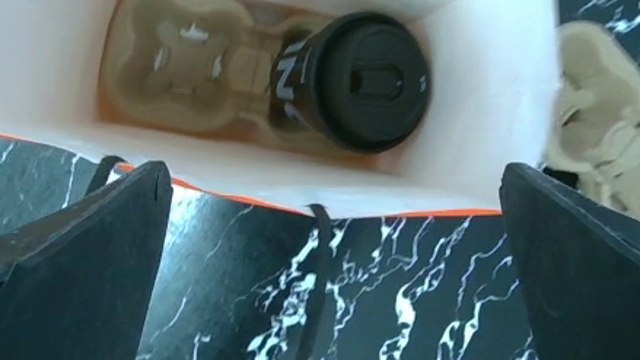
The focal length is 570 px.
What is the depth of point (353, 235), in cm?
48.2
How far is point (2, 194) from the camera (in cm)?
43.3
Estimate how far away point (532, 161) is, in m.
0.225
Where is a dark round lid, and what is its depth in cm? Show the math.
Location: (372, 72)
Endpoints: (363, 14), (380, 150)
Apparent size = √((380 - 363)² + (150 - 14)²) = 137 px
Physical size ≈ 8.4 cm
Depth = focal length × physical size / apparent size = 570 × 8.4 / 137 = 34.9 cm
